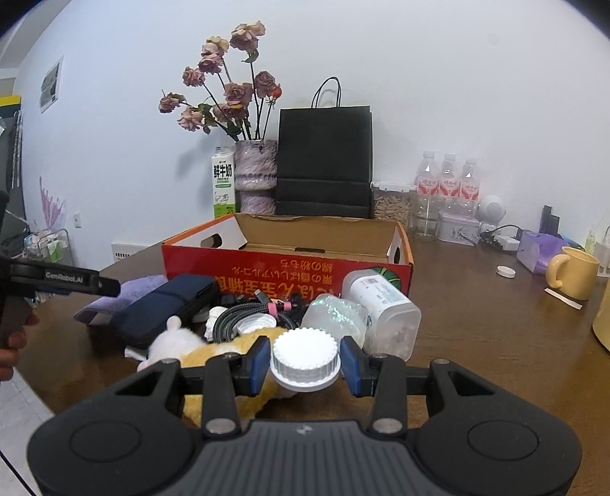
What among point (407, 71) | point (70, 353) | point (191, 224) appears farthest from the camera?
point (191, 224)

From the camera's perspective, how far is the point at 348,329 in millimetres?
225

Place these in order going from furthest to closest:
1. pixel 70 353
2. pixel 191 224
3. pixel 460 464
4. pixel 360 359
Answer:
pixel 191 224
pixel 70 353
pixel 360 359
pixel 460 464

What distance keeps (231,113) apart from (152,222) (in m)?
0.703

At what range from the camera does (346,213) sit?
0.735m

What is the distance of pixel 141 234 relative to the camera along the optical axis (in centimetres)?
115.2

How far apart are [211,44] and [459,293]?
2.709 feet

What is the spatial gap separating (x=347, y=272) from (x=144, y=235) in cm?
116.9

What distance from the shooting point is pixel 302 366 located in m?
0.129

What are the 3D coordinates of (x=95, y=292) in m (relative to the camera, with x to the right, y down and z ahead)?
(-0.188, 0.015, 0.202)

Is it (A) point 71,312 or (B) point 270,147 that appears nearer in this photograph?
(A) point 71,312

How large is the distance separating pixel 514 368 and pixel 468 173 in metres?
0.634

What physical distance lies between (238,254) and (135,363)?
0.177 metres

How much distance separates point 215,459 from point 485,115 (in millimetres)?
928

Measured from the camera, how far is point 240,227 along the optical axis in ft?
1.915

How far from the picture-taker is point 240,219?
0.579 meters

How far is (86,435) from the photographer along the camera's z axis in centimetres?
4.0

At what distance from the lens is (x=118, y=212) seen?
1.157 metres

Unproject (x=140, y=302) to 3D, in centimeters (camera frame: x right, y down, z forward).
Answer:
(-18.3, 3.0, 27.5)

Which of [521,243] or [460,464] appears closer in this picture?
[460,464]

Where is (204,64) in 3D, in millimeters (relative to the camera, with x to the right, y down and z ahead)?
(-255, -527, 532)

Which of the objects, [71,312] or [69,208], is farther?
[69,208]

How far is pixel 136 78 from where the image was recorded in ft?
2.838
